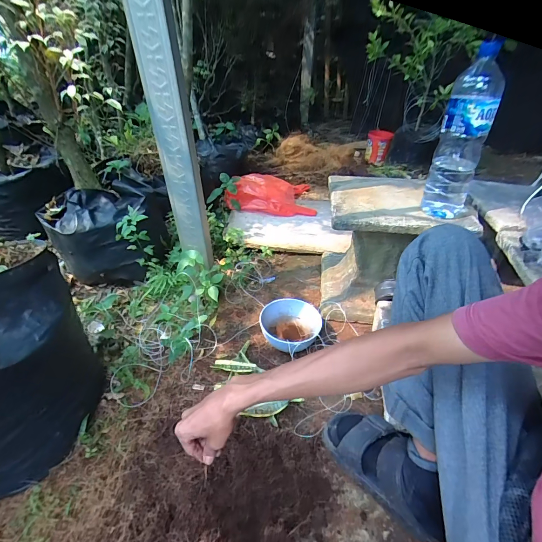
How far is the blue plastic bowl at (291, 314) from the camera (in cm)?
78.5
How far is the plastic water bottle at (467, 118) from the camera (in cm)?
62.6
